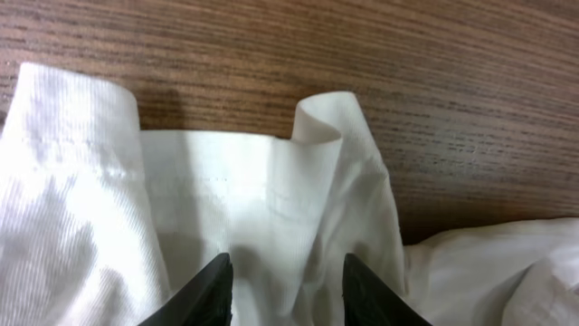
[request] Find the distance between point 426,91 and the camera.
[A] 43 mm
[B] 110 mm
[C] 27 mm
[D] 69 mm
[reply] [B]
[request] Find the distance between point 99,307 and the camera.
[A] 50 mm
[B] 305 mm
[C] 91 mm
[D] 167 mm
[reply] [C]
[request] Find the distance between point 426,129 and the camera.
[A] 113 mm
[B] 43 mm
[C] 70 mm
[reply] [A]
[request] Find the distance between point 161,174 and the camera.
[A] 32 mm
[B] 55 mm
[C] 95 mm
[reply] [C]
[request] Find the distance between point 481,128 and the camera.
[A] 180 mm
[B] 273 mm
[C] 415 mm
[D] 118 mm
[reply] [D]
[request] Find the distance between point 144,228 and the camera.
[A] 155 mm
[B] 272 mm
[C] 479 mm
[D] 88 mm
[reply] [D]
